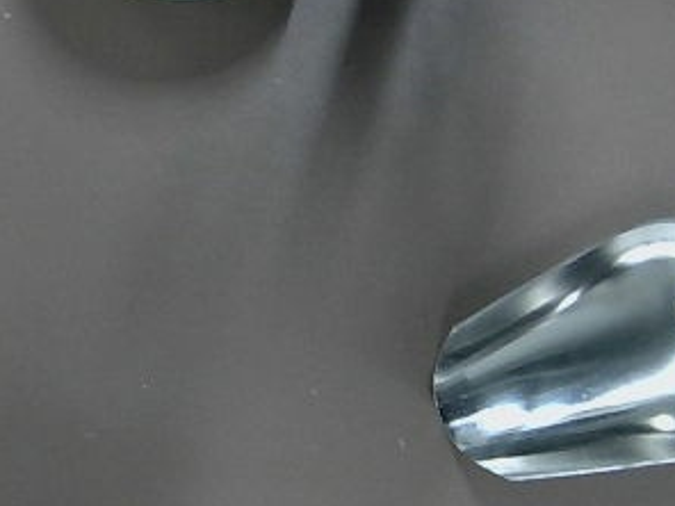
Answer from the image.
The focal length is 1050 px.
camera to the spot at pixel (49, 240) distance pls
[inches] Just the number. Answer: 18.4
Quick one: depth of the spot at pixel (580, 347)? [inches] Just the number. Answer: 18.1
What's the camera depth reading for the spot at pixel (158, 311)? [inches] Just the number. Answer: 18.3
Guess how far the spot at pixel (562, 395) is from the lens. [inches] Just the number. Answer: 18.0
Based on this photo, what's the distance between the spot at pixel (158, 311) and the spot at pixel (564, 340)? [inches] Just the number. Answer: 6.9
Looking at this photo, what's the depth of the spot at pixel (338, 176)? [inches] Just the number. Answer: 19.3
